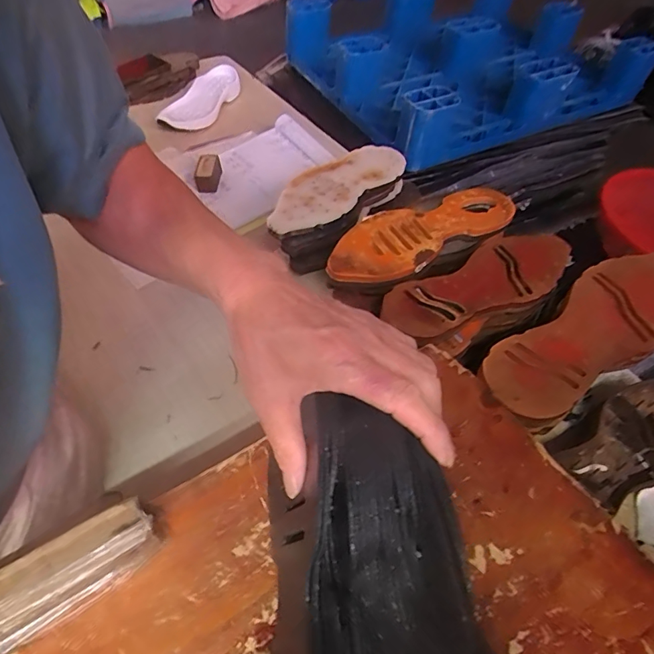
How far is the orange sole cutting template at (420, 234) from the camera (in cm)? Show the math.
Opposite edges: (326, 268), (514, 205)
Real size ≈ 26.5 cm
Apparent size = √((514 - 326)² + (268 - 205)²) = 198 px
Focal length ≈ 460 px
Depth = focal length × real size / apparent size = 460 × 26.5 / 198 = 61.6 cm
